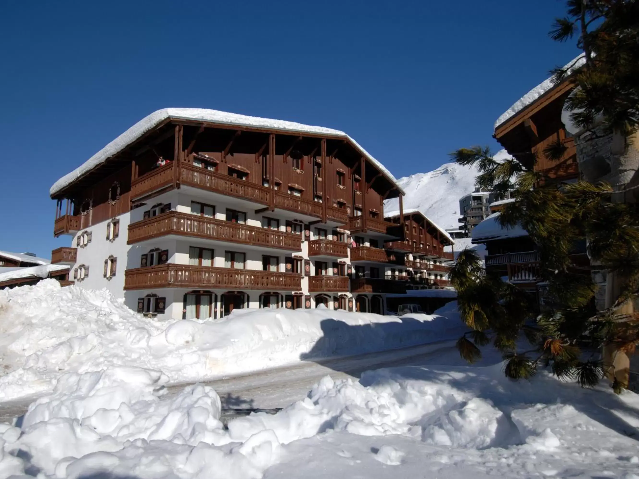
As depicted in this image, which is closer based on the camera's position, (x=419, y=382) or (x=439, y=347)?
(x=419, y=382)

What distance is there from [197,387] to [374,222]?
30.9 metres

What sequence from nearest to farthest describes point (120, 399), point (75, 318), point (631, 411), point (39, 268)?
point (631, 411) → point (120, 399) → point (75, 318) → point (39, 268)

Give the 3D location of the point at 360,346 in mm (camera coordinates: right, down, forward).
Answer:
(2182, 5683, 21235)

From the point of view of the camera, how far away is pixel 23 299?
58.4 feet

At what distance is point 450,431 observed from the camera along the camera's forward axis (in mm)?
6361

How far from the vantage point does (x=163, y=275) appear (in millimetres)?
21513

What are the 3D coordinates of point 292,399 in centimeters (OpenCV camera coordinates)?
(-71, 418, 1039)

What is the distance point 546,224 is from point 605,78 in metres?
2.00

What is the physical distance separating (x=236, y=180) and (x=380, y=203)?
21.4 meters

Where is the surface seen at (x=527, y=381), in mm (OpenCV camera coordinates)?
(3993, 2734, 7715)

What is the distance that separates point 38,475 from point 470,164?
312 inches

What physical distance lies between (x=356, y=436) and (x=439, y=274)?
53285 millimetres

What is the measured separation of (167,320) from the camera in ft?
71.0

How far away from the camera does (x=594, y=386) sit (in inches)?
272

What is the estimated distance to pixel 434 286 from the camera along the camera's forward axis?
173 feet

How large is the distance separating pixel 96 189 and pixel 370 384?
99.0ft

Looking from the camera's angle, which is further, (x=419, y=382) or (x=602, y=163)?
(x=602, y=163)

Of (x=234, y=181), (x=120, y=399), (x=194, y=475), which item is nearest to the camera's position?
(x=194, y=475)

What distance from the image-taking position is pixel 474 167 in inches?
324

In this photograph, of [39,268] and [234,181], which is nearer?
[234,181]

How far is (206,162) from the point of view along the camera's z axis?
26.1 metres

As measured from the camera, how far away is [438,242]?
5664 cm
